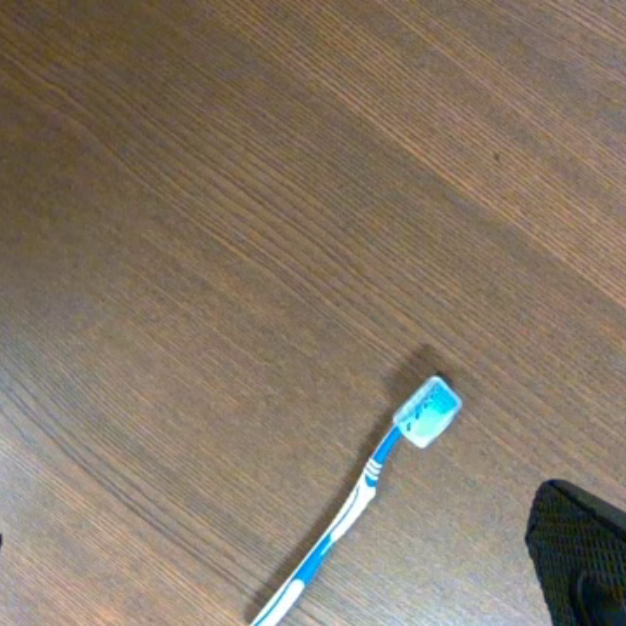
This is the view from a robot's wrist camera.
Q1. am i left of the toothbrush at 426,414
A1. yep

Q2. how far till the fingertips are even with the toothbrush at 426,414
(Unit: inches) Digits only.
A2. 7.4

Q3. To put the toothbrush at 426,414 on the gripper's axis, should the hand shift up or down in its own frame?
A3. down

